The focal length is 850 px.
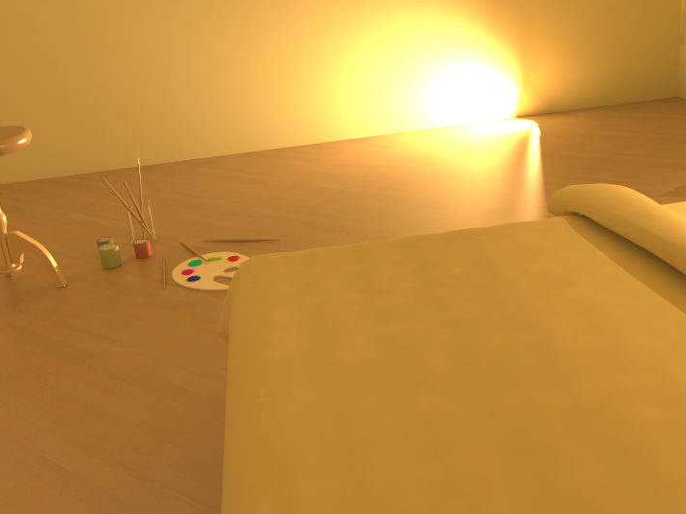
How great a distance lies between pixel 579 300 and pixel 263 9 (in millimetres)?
3277

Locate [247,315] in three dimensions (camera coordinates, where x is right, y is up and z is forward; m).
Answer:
(-0.17, -0.10, 1.53)

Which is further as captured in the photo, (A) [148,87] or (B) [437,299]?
(A) [148,87]

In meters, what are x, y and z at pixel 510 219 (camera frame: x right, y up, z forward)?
(0.61, 0.14, 3.14)

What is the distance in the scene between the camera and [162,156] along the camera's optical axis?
4519 mm

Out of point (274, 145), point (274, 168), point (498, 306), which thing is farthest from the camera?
point (274, 145)

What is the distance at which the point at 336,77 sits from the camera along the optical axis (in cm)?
448

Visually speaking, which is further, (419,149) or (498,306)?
(419,149)

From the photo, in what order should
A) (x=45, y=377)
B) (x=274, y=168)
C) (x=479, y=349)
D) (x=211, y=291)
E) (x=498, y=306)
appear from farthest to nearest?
1. (x=274, y=168)
2. (x=211, y=291)
3. (x=45, y=377)
4. (x=498, y=306)
5. (x=479, y=349)

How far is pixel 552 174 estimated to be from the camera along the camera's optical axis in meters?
3.61

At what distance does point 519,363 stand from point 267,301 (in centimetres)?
50

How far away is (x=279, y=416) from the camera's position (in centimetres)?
117

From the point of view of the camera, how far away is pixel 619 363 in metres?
1.23

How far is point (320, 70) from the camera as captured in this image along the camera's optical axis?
446 centimetres

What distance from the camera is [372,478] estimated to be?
1019 mm

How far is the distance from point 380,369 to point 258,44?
3.39 meters

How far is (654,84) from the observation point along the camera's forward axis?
4697mm

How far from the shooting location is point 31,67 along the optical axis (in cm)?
428

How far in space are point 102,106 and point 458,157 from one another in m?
1.86

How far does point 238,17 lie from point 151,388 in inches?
104

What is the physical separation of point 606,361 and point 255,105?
3481 mm

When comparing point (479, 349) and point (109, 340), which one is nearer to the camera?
point (479, 349)

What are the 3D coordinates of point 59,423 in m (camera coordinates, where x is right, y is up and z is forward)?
(-0.70, -0.41, 2.05)
